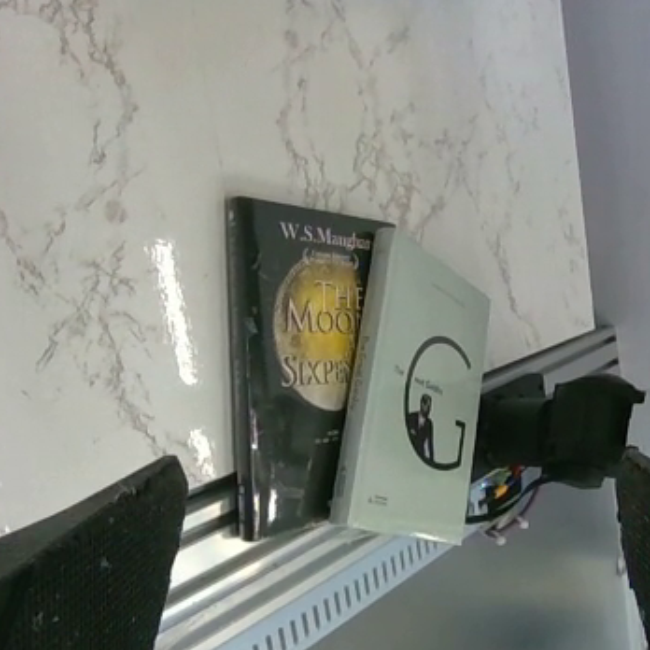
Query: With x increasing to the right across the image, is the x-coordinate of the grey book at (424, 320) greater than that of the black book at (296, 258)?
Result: Yes.
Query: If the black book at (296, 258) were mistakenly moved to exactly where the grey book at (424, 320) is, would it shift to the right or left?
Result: Right.
